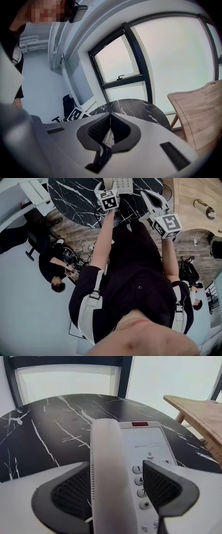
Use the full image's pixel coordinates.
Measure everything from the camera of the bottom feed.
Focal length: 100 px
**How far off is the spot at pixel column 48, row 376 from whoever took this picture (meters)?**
About 0.576 m from the camera.

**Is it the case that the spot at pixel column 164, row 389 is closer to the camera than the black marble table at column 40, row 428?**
No.

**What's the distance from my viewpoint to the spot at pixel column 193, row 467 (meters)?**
Estimated at 0.222 m.

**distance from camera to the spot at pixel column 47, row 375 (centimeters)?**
Depth: 56.7 cm.

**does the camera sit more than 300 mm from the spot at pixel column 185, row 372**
Yes.

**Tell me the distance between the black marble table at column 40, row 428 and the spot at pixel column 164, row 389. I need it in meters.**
Roughly 1.097 m.

